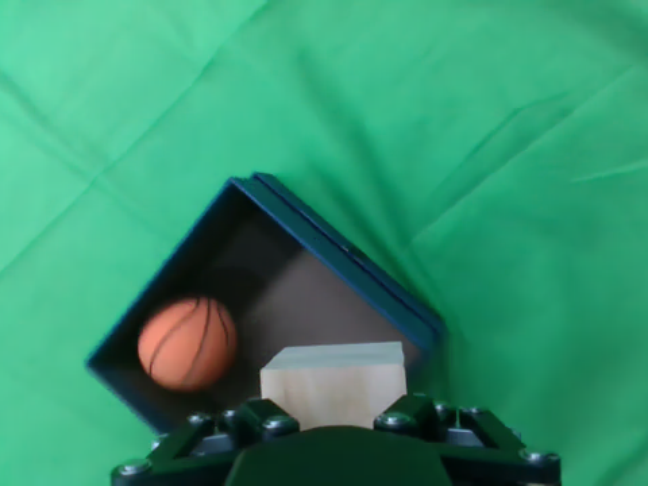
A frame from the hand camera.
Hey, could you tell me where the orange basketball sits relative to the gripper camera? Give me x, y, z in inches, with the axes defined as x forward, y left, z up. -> (14.4, 3.7, -2.3)
